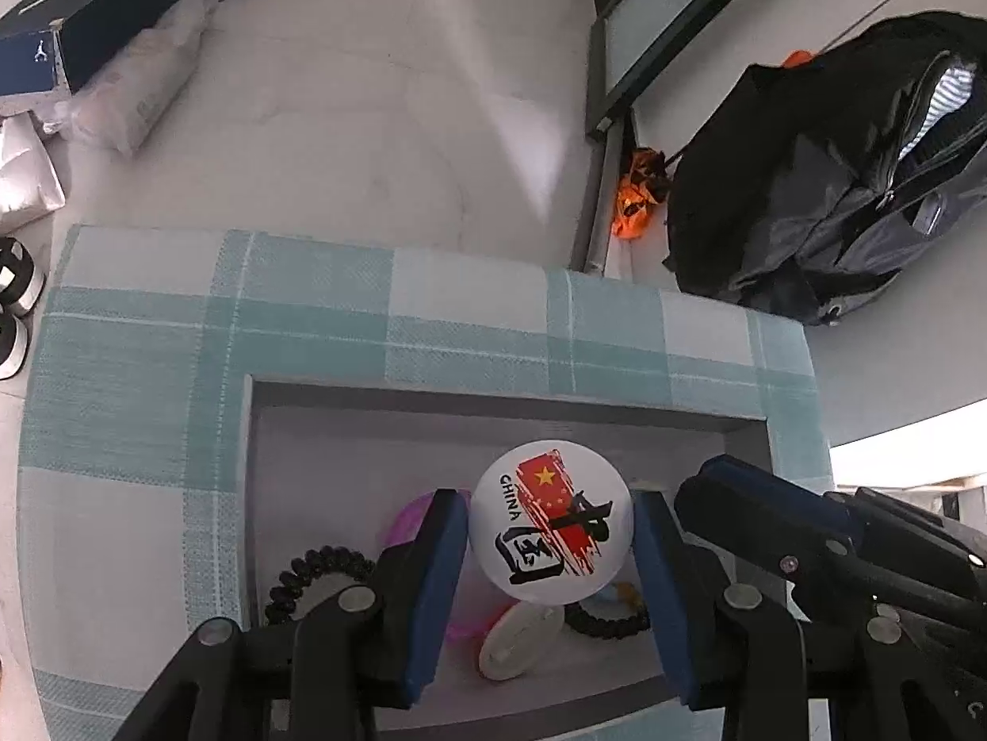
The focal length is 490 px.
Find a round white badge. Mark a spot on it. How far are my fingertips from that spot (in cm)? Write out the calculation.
Where the fingertips would meet: pixel (545, 514), depth ≈ 13.1 cm
Round white badge: pixel (548, 513), depth ≈ 11.7 cm
Forward = object depth - fingertip depth = 11.7 - 13.1 = -1.4 cm
Right of the fingertips ≈ 0.1 cm
Down from the fingertips ≈ -0.4 cm
Distance = √(forward² + right² + down²) = √((-1.4)² + 0.1² + (-0.4)²) = 1.5 cm
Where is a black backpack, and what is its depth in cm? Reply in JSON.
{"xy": [817, 181], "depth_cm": 34.4}
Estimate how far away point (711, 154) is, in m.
0.482
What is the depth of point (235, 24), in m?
0.629
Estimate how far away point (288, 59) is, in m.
0.669
